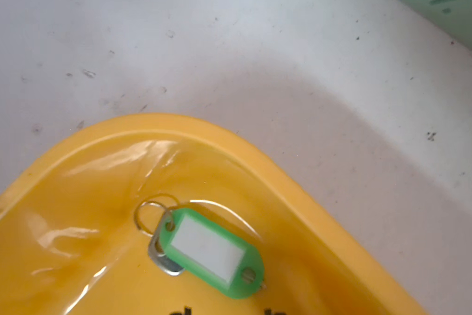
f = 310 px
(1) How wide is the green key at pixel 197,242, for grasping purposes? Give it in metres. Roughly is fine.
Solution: About 0.02m, judging by the image.
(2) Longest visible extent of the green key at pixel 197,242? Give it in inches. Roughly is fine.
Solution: 2in, roughly.
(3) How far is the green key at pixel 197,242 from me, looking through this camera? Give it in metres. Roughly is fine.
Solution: It's about 0.13m away.
